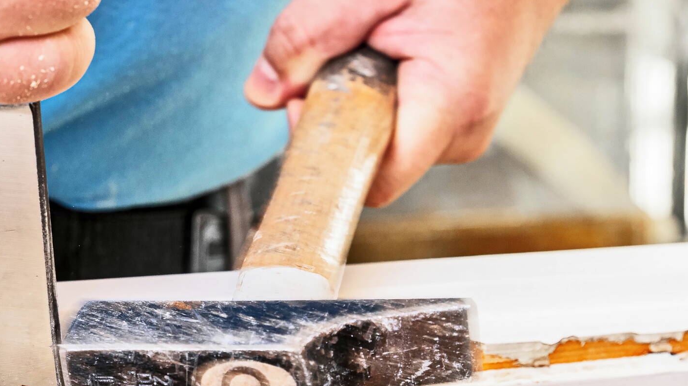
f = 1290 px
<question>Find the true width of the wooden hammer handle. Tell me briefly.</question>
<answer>0.030 m, roughly.</answer>
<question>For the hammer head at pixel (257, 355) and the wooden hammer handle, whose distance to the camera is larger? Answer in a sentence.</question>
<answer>The wooden hammer handle is deeper.</answer>
